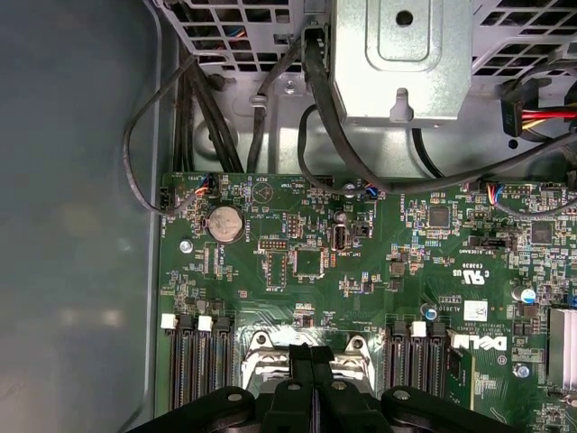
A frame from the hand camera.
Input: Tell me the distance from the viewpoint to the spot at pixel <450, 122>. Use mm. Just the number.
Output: 128
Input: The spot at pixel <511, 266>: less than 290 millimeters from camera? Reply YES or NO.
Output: YES
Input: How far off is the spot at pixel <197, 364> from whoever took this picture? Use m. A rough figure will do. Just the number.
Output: 0.21
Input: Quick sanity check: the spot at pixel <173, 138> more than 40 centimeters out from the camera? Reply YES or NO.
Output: NO
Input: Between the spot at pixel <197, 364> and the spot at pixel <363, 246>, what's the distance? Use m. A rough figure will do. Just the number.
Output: 0.12
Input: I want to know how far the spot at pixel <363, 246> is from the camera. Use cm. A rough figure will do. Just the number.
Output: 21
